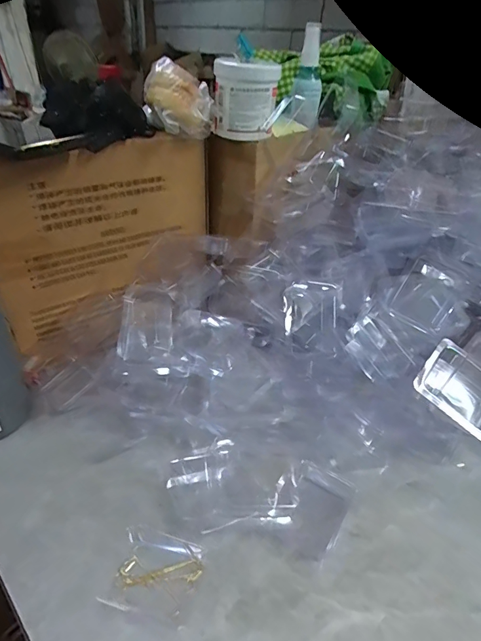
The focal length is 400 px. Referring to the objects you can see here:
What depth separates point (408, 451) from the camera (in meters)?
0.455

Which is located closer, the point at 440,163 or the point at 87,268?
the point at 87,268

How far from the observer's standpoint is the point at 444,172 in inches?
22.03

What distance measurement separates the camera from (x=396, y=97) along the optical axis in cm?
62.0

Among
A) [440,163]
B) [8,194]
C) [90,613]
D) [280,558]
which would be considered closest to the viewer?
[90,613]

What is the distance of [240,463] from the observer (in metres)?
0.419

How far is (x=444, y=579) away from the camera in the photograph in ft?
1.137

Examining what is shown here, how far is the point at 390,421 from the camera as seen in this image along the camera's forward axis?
47.1 cm

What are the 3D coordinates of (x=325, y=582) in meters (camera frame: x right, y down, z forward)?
(0.072, 0.221, 0.340)

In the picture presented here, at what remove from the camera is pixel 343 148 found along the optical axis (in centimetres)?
51.4

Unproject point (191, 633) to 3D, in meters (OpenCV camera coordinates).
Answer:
(-0.037, 0.236, 0.305)

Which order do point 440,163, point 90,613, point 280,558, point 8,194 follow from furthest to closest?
point 440,163 → point 8,194 → point 280,558 → point 90,613

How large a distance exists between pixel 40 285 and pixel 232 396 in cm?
26.4

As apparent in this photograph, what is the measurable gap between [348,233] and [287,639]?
0.419 meters

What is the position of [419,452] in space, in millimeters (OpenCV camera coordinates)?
(201, 148, 454)

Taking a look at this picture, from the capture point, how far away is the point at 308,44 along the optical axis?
52.5 centimetres

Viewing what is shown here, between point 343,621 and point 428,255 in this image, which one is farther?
point 428,255

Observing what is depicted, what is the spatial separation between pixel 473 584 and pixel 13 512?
0.412m

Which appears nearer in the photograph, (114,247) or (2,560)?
(2,560)

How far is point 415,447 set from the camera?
0.456 meters

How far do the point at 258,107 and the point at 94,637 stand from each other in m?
0.536

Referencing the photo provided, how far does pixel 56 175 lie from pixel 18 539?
353mm

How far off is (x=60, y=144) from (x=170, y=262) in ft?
0.636
